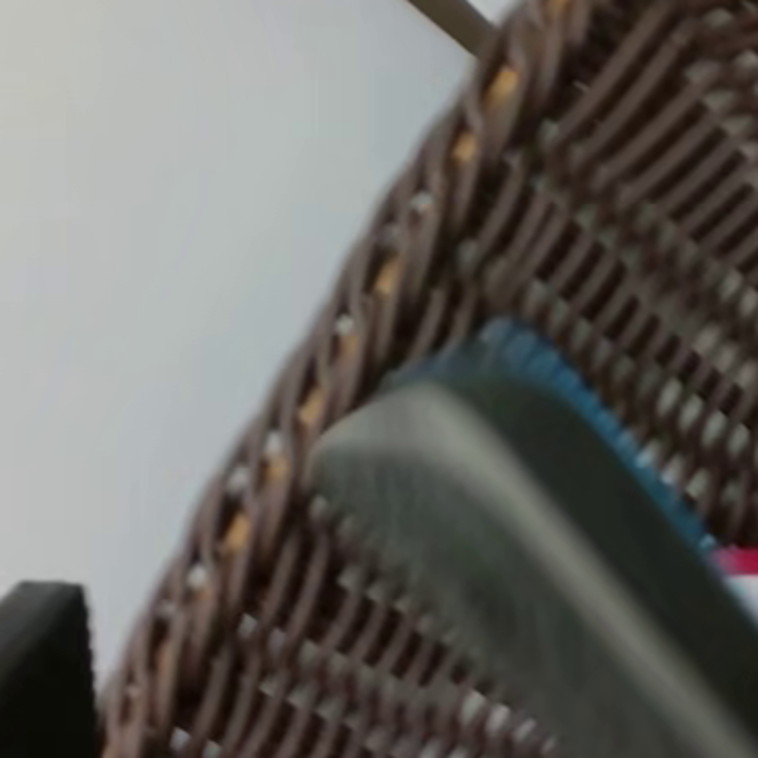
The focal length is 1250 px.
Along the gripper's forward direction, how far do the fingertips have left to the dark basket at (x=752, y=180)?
100 millimeters.
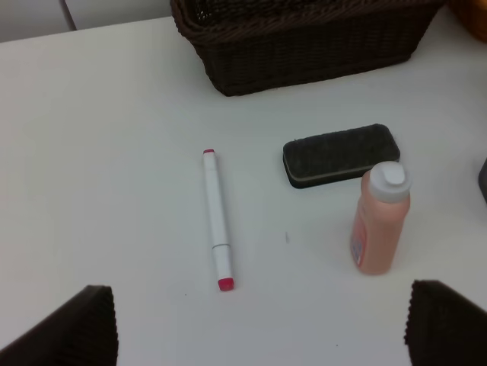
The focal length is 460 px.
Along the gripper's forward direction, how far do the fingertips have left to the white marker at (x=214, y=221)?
268 millimeters.
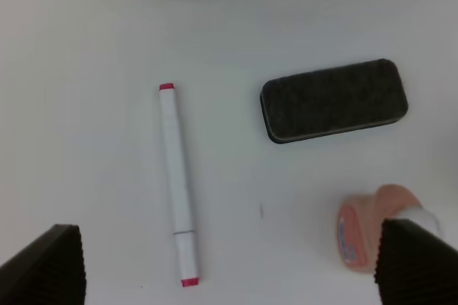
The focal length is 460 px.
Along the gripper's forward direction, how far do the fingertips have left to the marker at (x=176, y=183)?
196 millimeters.
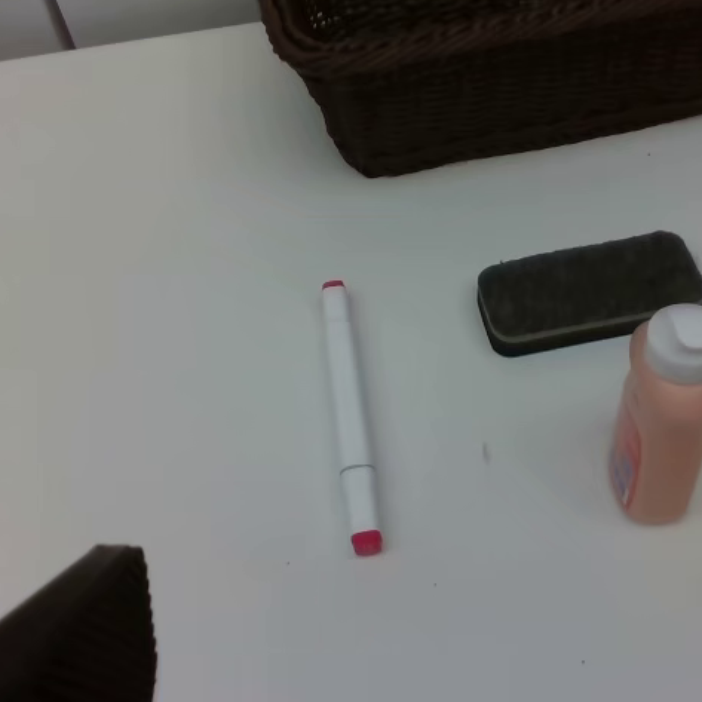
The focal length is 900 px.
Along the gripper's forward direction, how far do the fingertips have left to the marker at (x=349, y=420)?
268 millimeters.
